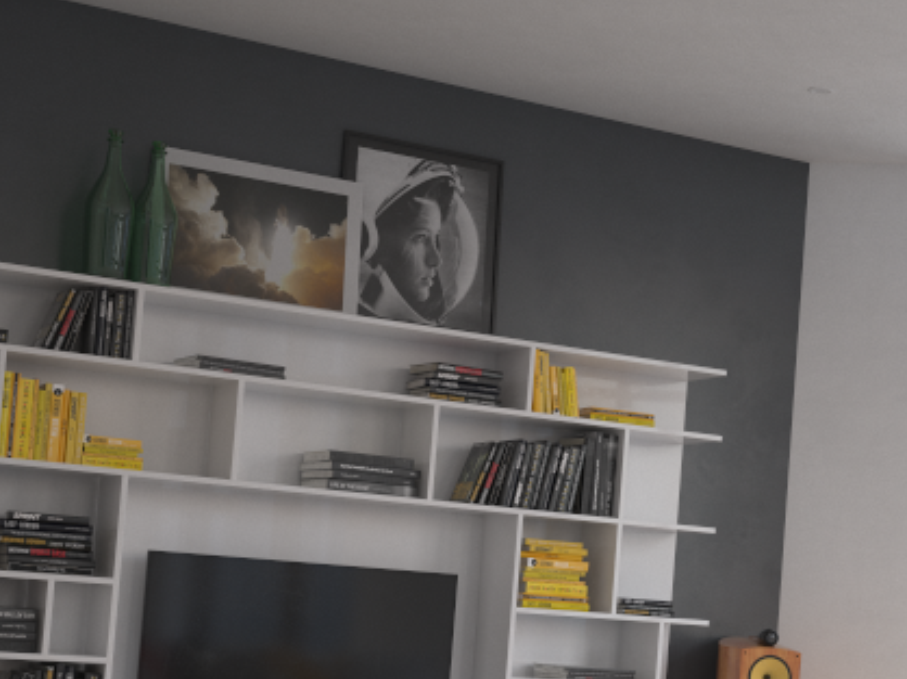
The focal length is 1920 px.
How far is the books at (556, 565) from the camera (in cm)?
709.6
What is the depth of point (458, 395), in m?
6.880
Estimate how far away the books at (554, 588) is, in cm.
707.8
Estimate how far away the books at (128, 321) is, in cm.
626.8
